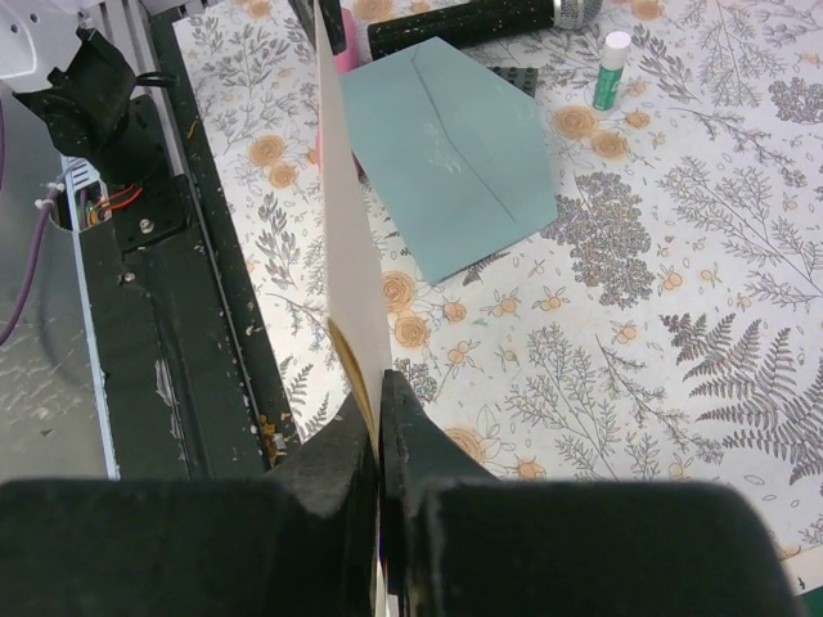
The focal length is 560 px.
the small white cap at 617,44 distance from viewpoint ... 445 millimeters
left/right shift for the small white cap at 617,44 ... 188 millimeters right
